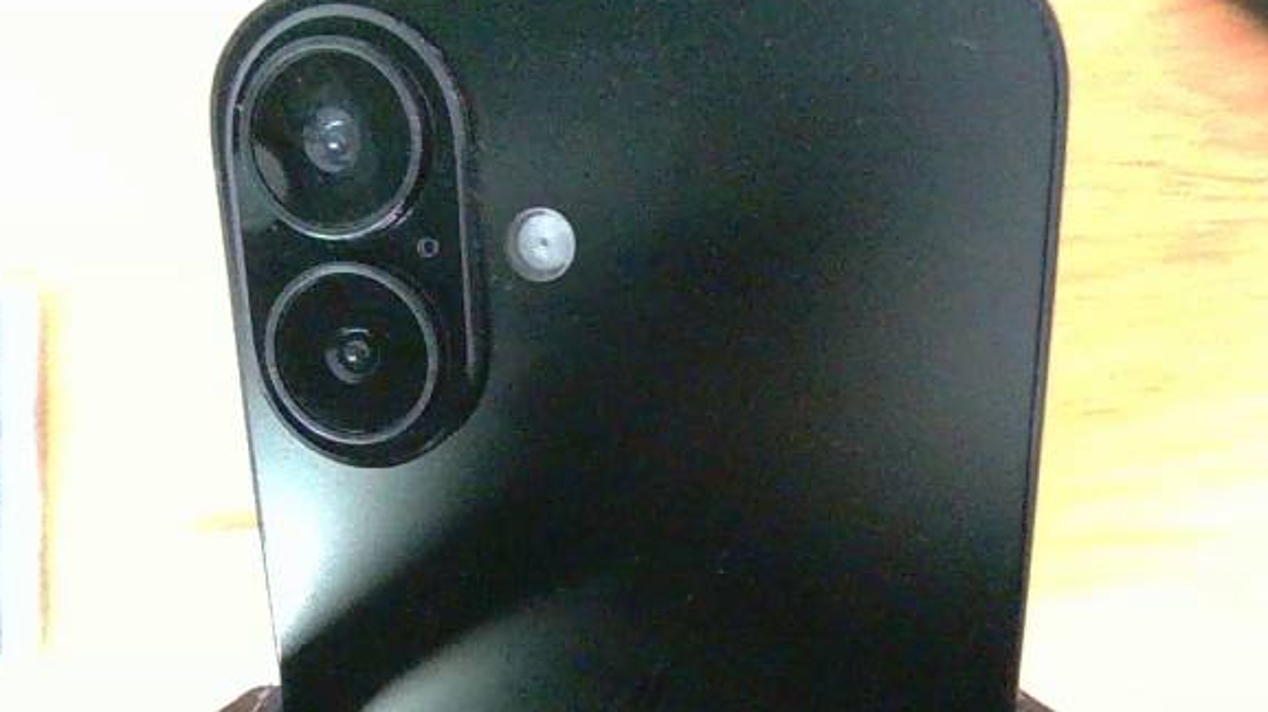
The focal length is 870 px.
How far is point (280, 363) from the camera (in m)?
0.076
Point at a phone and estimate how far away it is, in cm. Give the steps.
Location: (642, 267)
Endpoints: (250, 450), (1035, 446)
Span in the image = √((1035 - 250)² + (450 - 446)²) = 785 px
Physical span ≈ 6.8 cm
Distance = focal length × physical span / span in the image = 870 × 6.8 / 785 = 7.5 cm
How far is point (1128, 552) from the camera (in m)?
0.171
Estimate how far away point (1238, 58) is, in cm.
16.4
